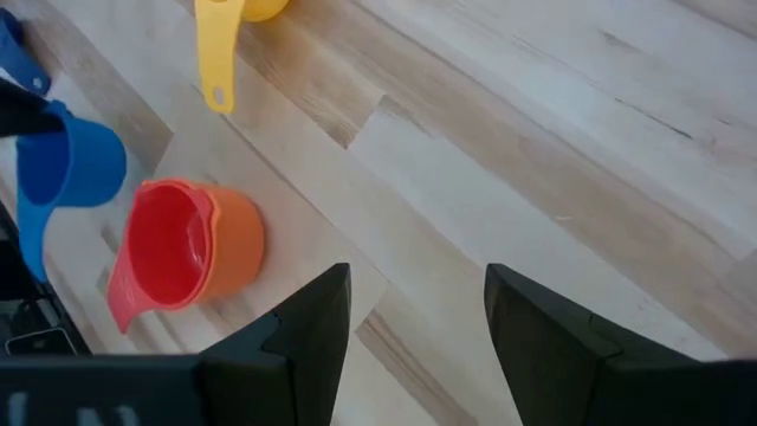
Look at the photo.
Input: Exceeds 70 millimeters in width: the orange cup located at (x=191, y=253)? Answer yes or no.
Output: Yes
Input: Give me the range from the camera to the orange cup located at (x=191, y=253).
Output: It's roughly 29.2 centimeters from the lens.
